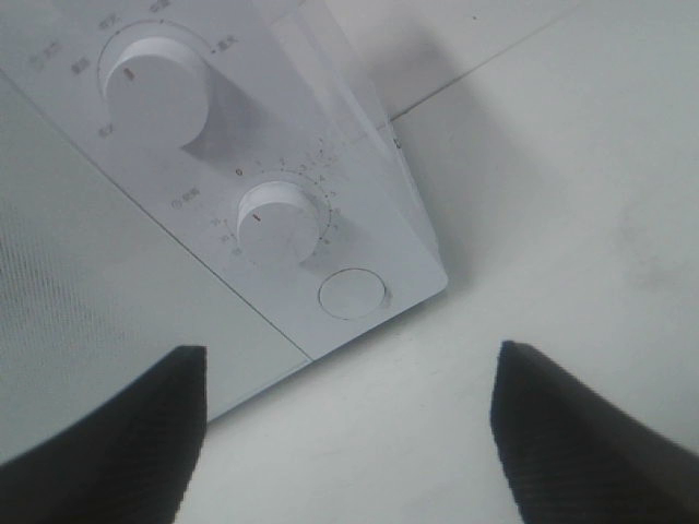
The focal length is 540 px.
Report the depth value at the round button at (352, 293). 28.5 cm
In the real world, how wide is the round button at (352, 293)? 3.6 cm
